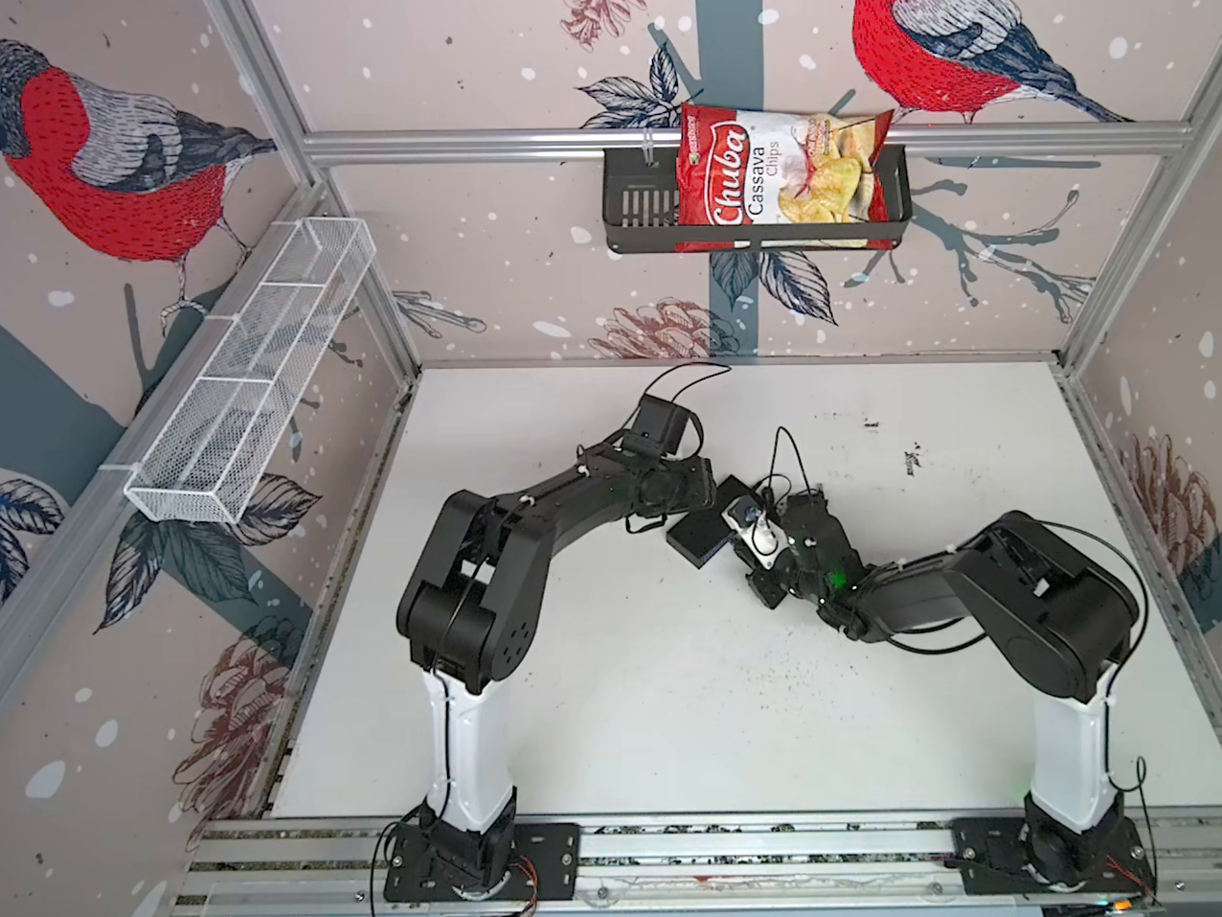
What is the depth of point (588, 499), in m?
0.645
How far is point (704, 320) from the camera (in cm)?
124.8
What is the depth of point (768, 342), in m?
1.272
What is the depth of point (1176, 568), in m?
1.016
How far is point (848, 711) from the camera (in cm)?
85.5
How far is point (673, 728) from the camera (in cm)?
84.7
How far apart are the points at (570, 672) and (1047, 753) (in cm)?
54.3
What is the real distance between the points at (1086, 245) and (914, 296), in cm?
27.3
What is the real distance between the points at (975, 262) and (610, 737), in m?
0.914
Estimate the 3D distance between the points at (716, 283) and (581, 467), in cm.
58.4
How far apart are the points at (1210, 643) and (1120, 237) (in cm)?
61.4
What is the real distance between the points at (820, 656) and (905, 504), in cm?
28.9
